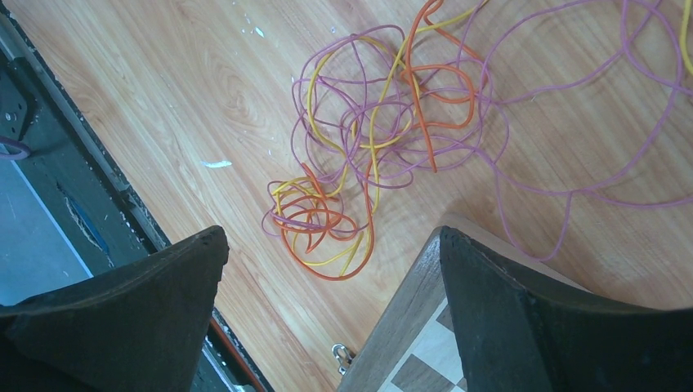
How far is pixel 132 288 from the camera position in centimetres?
8.5

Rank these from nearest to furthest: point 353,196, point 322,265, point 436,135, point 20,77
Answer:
point 436,135 < point 353,196 < point 322,265 < point 20,77

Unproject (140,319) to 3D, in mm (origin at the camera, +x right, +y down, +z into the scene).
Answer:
(-51, 32, 88)

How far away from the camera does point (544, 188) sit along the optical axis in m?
0.176

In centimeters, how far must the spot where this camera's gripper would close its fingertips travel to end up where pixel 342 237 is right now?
9.3

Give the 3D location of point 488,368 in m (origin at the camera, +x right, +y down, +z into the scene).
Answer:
(0.040, 0.048, 0.095)

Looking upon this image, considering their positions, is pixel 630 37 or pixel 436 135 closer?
pixel 630 37

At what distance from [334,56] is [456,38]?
70mm

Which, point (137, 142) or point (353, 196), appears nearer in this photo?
point (353, 196)

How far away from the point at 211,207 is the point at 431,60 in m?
0.209

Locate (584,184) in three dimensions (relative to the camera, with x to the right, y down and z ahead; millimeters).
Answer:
(117, -5, 168)

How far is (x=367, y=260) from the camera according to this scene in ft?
0.761

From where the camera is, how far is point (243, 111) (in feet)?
0.820

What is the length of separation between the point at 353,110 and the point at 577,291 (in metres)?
0.157

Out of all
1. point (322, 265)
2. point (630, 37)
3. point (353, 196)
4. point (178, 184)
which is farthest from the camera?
point (178, 184)

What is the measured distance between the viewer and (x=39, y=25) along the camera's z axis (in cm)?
33.3

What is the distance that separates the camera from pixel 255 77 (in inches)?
9.34

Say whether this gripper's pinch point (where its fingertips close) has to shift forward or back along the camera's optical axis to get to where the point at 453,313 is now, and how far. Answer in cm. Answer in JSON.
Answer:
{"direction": "back", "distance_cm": 2.3}

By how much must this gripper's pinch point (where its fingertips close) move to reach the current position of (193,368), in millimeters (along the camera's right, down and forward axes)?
(-45, 41, -32)

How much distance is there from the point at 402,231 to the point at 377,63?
3.98 inches

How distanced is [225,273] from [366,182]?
0.168 meters

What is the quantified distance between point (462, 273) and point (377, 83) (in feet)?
0.408

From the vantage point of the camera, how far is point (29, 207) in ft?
1.447

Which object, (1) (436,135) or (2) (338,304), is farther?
(2) (338,304)

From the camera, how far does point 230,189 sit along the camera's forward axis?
0.278 metres

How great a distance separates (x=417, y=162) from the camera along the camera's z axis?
20.3 cm

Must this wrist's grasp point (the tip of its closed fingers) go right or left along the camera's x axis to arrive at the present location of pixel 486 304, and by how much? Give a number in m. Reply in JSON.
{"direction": "right", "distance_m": 0.045}
